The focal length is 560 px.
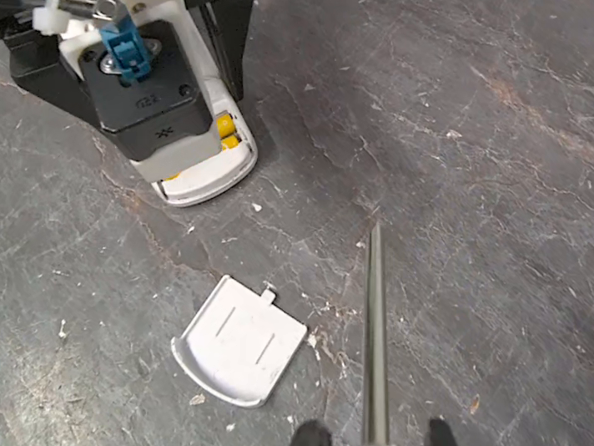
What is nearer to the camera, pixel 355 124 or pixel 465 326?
pixel 465 326

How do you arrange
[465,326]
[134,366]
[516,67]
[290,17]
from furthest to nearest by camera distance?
[290,17] > [516,67] > [134,366] > [465,326]

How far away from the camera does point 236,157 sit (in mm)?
298

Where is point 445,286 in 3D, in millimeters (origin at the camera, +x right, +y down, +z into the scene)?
(72, 28, 267)

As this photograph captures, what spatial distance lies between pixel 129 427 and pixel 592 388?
0.659 ft

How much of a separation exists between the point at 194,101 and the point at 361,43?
170 mm

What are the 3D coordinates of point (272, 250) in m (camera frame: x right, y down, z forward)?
(-0.010, 0.011, 0.289)

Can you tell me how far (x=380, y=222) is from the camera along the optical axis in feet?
0.936

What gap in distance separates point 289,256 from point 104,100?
0.402ft

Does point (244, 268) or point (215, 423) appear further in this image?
point (244, 268)

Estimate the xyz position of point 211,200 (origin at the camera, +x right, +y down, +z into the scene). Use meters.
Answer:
(-0.043, -0.013, 0.307)

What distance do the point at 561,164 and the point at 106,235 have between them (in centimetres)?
24.0

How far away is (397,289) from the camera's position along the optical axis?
0.889 ft

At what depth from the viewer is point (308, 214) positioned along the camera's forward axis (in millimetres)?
294

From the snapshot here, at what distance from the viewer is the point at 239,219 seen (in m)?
0.299

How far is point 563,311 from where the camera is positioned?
25.3cm

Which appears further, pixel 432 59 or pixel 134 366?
pixel 432 59

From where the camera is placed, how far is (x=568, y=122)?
0.289 meters

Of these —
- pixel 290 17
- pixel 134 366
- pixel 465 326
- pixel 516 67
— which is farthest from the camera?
pixel 290 17

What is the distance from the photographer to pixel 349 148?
30.5 cm

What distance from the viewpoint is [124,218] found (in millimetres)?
311

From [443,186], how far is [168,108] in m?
0.152

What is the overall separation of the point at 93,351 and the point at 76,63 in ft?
0.442
